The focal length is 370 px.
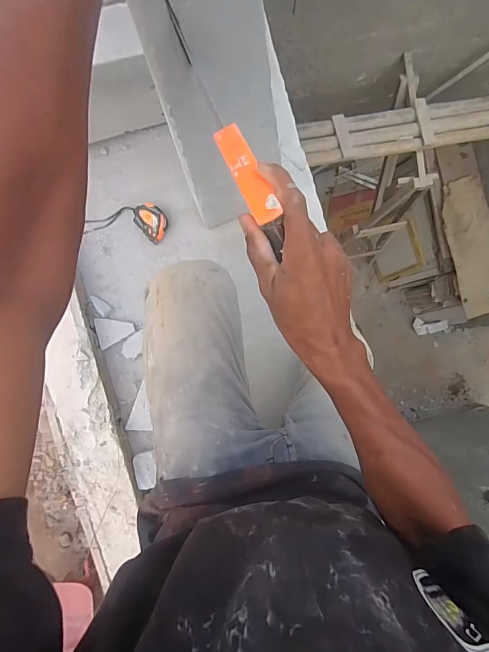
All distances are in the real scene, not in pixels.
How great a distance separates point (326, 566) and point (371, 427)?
117 mm

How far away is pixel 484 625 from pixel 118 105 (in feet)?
3.05

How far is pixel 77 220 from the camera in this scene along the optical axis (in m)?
0.21

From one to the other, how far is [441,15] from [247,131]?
2.23 metres

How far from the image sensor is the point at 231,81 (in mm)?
443

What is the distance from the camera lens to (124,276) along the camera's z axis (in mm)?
822

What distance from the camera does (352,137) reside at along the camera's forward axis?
2.07m

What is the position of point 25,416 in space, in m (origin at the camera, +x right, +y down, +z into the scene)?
(-0.095, 0.041, 0.167)

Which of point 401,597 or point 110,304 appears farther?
point 110,304

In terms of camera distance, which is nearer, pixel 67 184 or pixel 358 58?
pixel 67 184

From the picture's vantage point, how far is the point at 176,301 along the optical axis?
493mm

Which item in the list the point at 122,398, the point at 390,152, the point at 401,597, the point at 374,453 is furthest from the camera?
the point at 390,152

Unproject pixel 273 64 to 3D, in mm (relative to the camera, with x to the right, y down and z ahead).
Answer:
(68, -548, 823)

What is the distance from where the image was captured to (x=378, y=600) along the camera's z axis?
22.2 centimetres

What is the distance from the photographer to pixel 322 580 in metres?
0.23

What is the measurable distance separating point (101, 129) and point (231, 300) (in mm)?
511

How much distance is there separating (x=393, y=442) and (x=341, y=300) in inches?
5.27

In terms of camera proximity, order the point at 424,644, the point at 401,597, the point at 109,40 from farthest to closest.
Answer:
the point at 109,40 → the point at 401,597 → the point at 424,644

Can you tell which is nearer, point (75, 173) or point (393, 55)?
point (75, 173)

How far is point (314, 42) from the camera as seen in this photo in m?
2.05

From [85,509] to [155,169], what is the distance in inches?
27.71

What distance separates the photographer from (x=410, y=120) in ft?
6.84

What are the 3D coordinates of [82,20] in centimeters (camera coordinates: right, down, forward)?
(-7.9, -15.0, 20.4)
